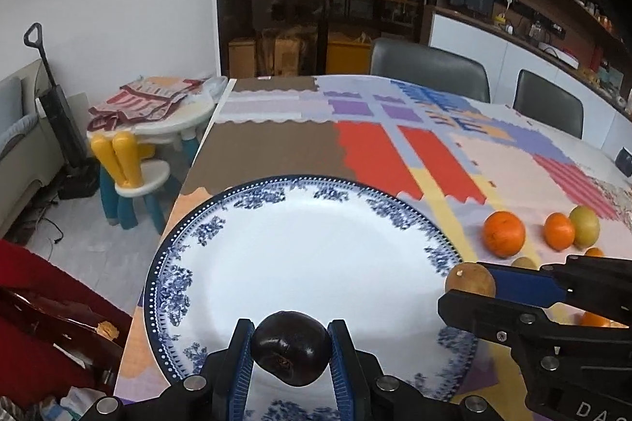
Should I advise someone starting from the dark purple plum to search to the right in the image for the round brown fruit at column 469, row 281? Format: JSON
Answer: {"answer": "yes"}
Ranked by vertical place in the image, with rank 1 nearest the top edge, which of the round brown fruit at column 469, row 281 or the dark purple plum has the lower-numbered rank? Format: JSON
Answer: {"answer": "the round brown fruit"}
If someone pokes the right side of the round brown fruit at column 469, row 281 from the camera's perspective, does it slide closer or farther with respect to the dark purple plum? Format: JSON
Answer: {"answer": "closer"}
